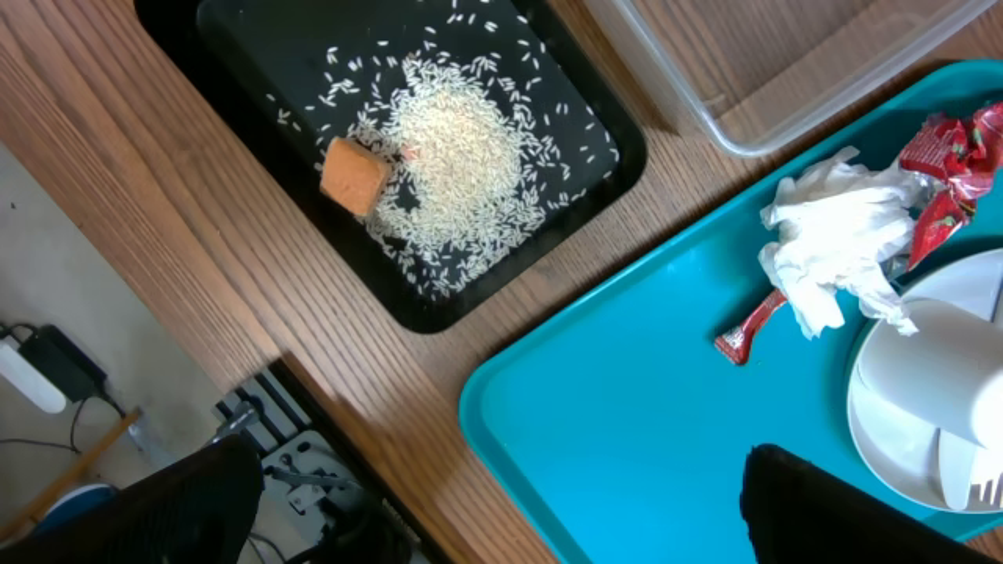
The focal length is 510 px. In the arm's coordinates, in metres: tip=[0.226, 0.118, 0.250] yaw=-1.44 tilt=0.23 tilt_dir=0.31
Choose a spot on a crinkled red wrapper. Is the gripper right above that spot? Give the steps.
Crinkled red wrapper: pixel (952, 151)
Going straight down, the gripper lands at: (518, 249)
Error right in the image ~ 0.226 m
Error up in the image ~ 0.065 m
Image right, in the arm's axes = (cos(yaw), sin(yaw)) = (cos(-1.44), sin(-1.44)) = (0.130, -0.991)
Image up, in the arm's axes = (-sin(yaw), cos(yaw)) = (0.991, 0.130)
Move = error right * image right + error up * image up = 0.226 * (0.130, -0.991) + 0.065 * (0.991, 0.130) = (0.094, -0.216) m
New position = tip + move = (0.226, 0.118) + (0.094, -0.216) = (0.320, -0.098) m
Distance to move = sqrt(0.094**2 + (-0.216)**2) = 0.236 m
Lined up (within 0.02 m)? 0.236 >= 0.02, so no
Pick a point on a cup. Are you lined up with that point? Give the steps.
Cup: pixel (931, 370)
Going straight down, the gripper lands at: (518, 249)
Error right in the image ~ 0.239 m
Error up in the image ~ -0.058 m
Image right, in the arm's axes = (cos(yaw), sin(yaw)) = (cos(-1.44), sin(-1.44)) = (0.130, -0.991)
Image up, in the arm's axes = (-sin(yaw), cos(yaw)) = (0.991, 0.130)
Move = error right * image right + error up * image up = 0.239 * (0.130, -0.991) + (-0.058) * (0.991, 0.130) = (-0.026, -0.244) m
New position = tip + move = (0.226, 0.118) + (-0.026, -0.244) = (0.200, -0.126) m
Distance to move = sqrt((-0.026)**2 + (-0.244)**2) = 0.245 m
Lined up (within 0.02 m)? 0.245 >= 0.02, so no
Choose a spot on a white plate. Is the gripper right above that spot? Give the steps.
White plate: pixel (894, 436)
Going straight down, the gripper lands at: (518, 249)
Error right in the image ~ 0.266 m
Error up in the image ~ -0.128 m
Image right, in the arm's axes = (cos(yaw), sin(yaw)) = (cos(-1.44), sin(-1.44)) = (0.130, -0.991)
Image up, in the arm's axes = (-sin(yaw), cos(yaw)) = (0.991, 0.130)
Move = error right * image right + error up * image up = 0.266 * (0.130, -0.991) + (-0.128) * (0.991, 0.130) = (-0.092, -0.280) m
New position = tip + move = (0.226, 0.118) + (-0.092, -0.280) = (0.134, -0.162) m
Distance to move = sqrt((-0.092)**2 + (-0.280)**2) = 0.295 m
Lined up (within 0.02 m)? 0.295 >= 0.02, so no
